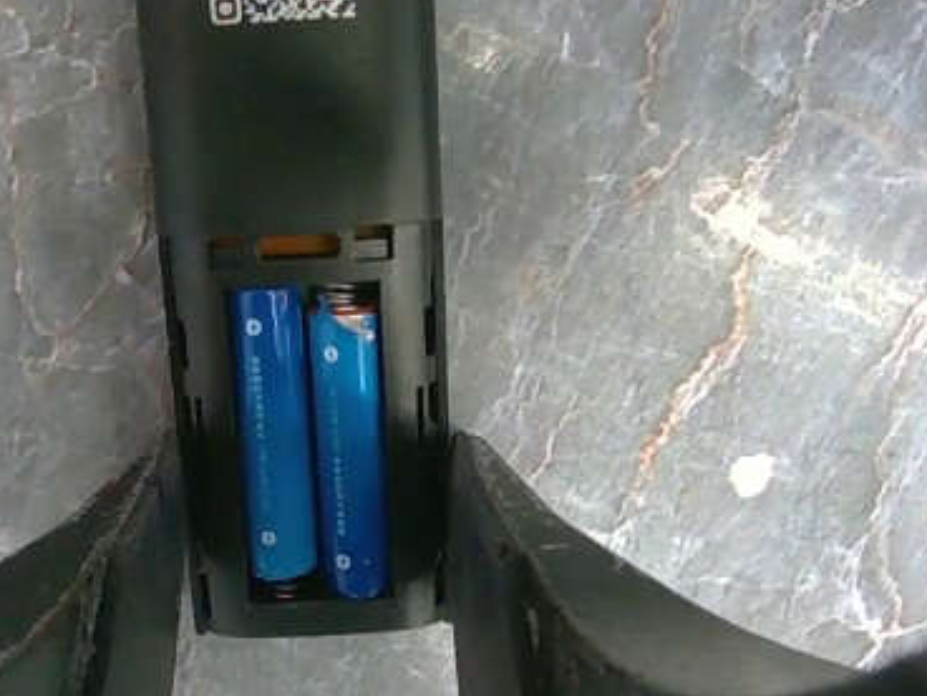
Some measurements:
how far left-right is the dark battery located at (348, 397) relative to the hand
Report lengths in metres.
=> Right 0.005 meters
